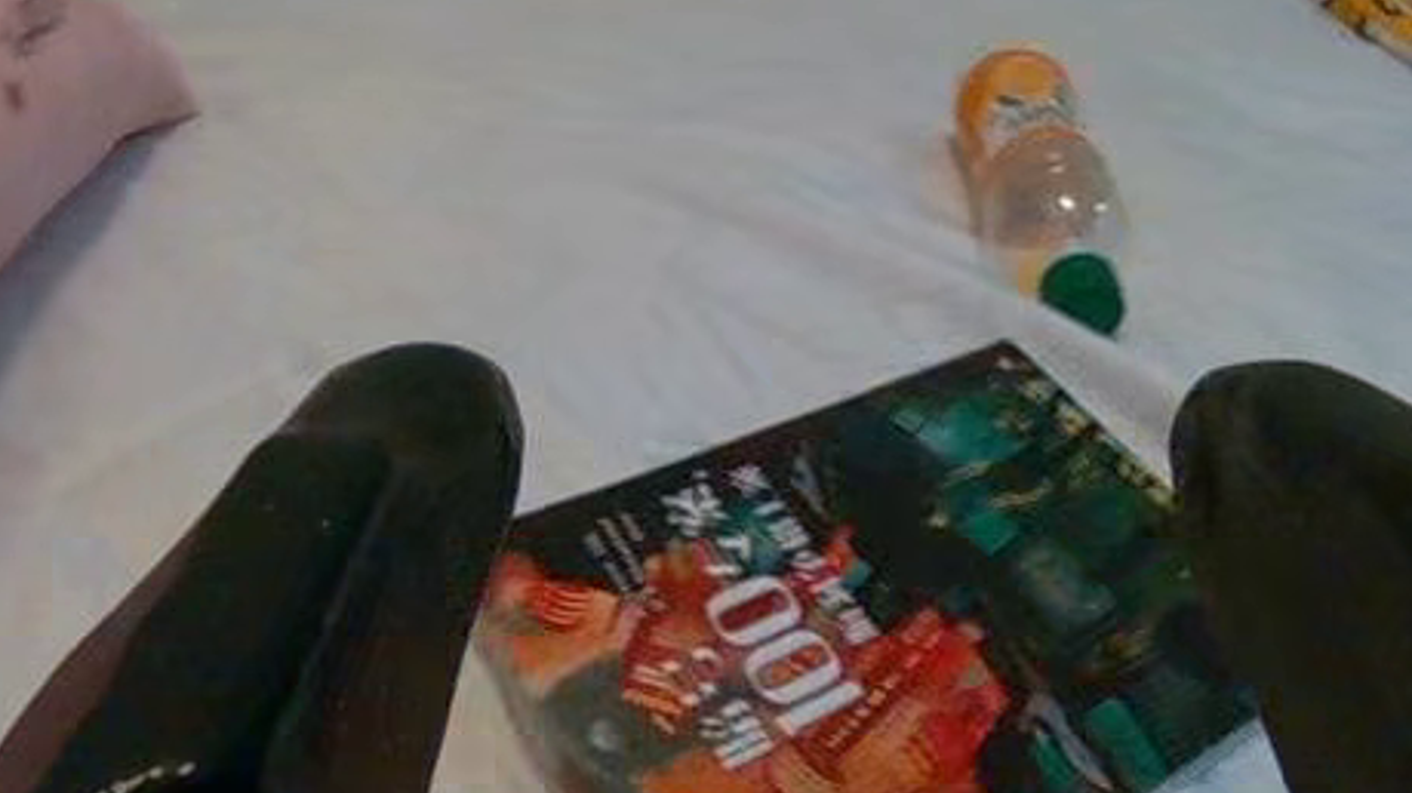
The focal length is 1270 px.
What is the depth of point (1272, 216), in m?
0.585
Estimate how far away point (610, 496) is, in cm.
36.8
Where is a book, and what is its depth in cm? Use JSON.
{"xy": [847, 662], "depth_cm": 33.6}
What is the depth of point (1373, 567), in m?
0.075
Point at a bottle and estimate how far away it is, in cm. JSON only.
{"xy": [1038, 182], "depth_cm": 54.7}
